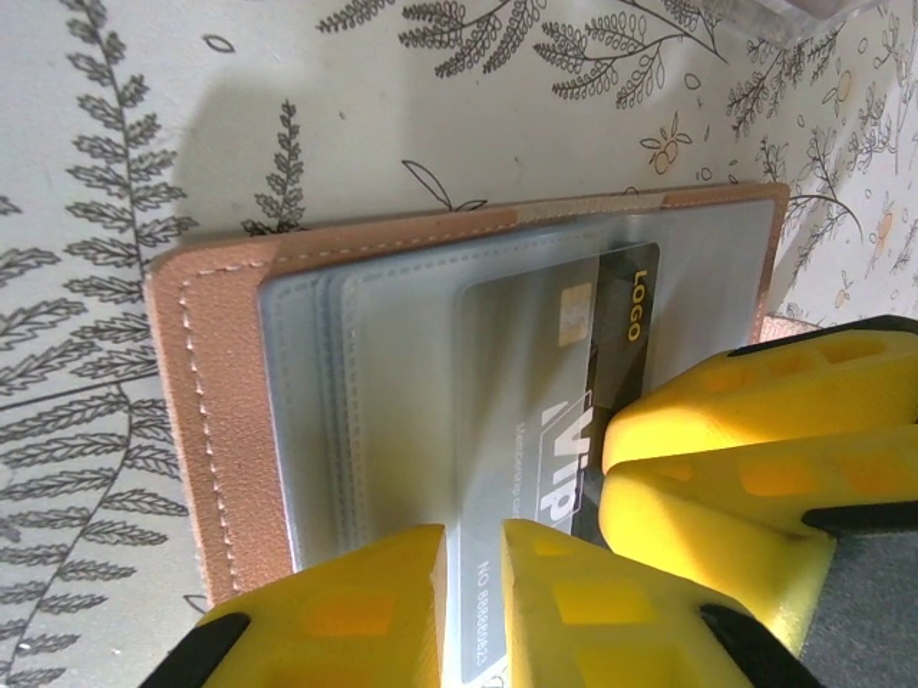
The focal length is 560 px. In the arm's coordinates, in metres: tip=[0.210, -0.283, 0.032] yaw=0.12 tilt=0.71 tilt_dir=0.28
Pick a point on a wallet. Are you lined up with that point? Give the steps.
Wallet: at (346, 364)
Spot straight below the gripper: (450, 530)
Error right in the picture ≈ -0.016 m
Error up in the picture ≈ 0.036 m
Picture right, in the arm's axes = (cos(yaw), sin(yaw)) = (cos(0.12), sin(0.12)) = (0.993, 0.120)
Picture up, in the arm's axes = (-sin(yaw), cos(yaw)) = (-0.120, 0.993)
Move = error right × picture right + error up × picture up = -0.016 × (0.993, 0.120) + 0.036 × (-0.120, 0.993) = (-0.020, 0.034) m
Goal = tip + move = (0.210, -0.283) + (-0.020, 0.034) = (0.190, -0.249) m
Length of the move = √((-0.020)² + 0.034²) = 0.039 m
Lined up (within 0.02 m)? 0.039 ≥ 0.02, so no
